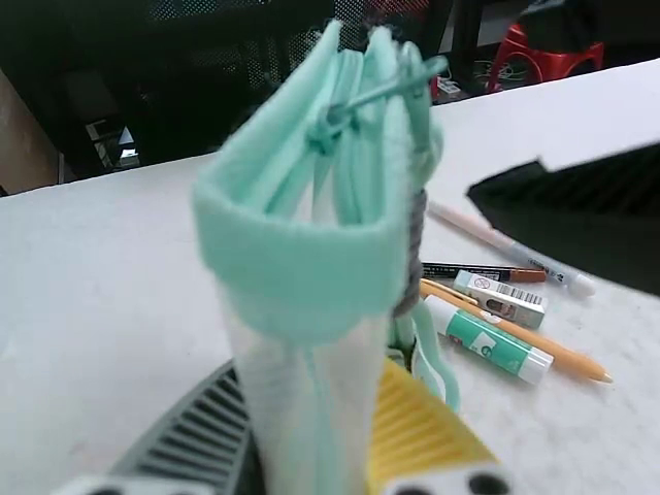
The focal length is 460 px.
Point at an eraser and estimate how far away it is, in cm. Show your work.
Location: (500, 296)
Endpoints: (493, 312), (504, 283)
Size in the image = sqrt((504 - 493)**2 + (312 - 283)**2) = 31 px
Physical size ~ 2.0 cm
Depth = focal length * physical size / size in the image = 460 * 2.0 / 31 = 29.7 cm
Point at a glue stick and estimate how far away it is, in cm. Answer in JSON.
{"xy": [485, 341], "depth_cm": 27.4}
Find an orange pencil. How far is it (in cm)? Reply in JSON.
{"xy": [569, 360], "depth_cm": 26.8}
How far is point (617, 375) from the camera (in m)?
0.27
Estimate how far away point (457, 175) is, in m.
0.42
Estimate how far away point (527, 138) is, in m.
0.46
